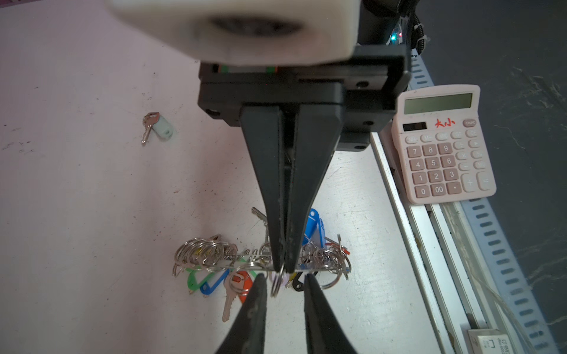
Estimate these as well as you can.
<question>What offset, measured in the gripper's frame, separates the fingertips from the loose key seen at (x=156, y=127)?
1) right 200 mm, then up 9 mm, then forward 244 mm 2) left 200 mm, then up 9 mm, then forward 244 mm</question>
<answer>2</answer>
